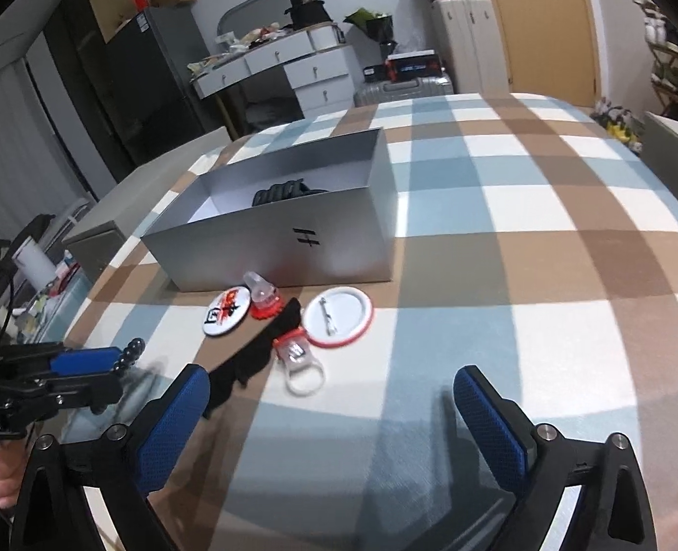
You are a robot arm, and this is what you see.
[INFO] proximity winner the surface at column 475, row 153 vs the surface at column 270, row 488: The surface at column 270, row 488.
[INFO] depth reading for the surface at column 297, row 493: 10.4 cm.
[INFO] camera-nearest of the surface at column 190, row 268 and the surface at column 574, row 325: The surface at column 574, row 325.
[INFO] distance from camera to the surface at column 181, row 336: 19.6 cm.
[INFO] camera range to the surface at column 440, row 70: 104.8 cm.
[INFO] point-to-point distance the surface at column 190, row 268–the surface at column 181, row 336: 5.2 cm.
